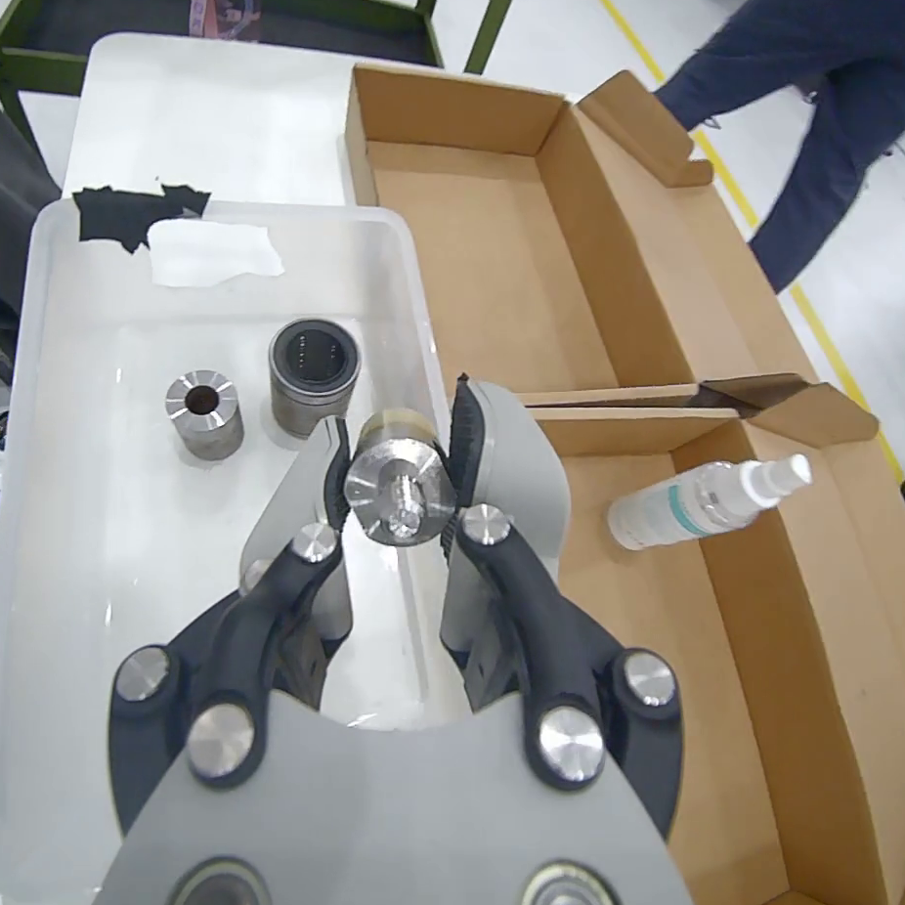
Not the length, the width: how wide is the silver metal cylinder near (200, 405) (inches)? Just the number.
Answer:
1.4
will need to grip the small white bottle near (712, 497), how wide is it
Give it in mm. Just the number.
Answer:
40
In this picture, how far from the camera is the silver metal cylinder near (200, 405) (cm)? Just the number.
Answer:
27.0
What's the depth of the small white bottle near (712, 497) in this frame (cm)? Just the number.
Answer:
25.6
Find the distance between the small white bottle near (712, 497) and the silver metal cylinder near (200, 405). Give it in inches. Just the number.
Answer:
11.7
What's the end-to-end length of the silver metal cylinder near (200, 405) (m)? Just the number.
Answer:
0.056
